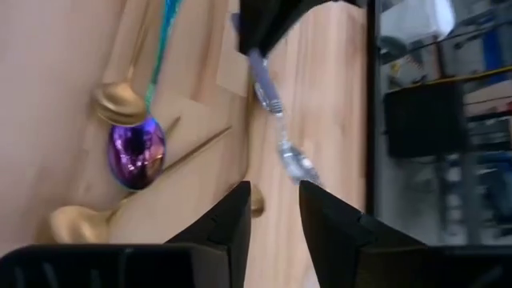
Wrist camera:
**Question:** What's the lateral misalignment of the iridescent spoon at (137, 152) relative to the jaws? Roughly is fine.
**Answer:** left by 9 centimetres

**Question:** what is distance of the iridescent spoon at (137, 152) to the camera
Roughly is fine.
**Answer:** 18 centimetres

